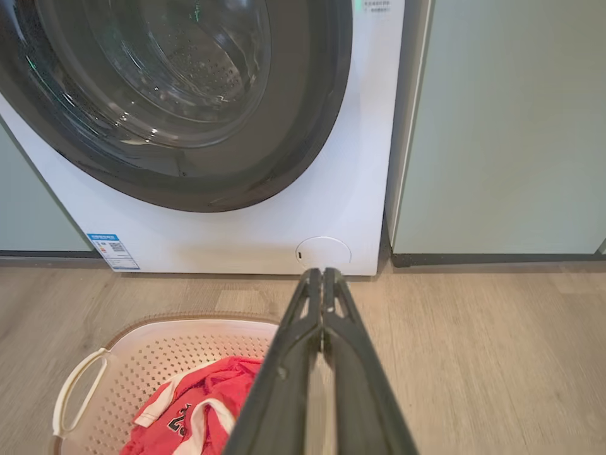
The distance separating the basket at (169, 335) and the spot at pixel (410, 386) is roughly 40.1 cm.
The z-distance from the camera to the basket at (169, 335) is 49.5 cm.
Relative to the camera, the spot at pixel (410, 386) sits at a depth of 51.3 cm.
From the viewpoint of this photo, the spot at pixel (318, 179) is 50.5 cm away.
The distance between the lens and the spot at pixel (388, 194) is 56.7 cm.
The distance from the spot at pixel (318, 179) to the spot at pixel (235, 272) is 31.0 cm.
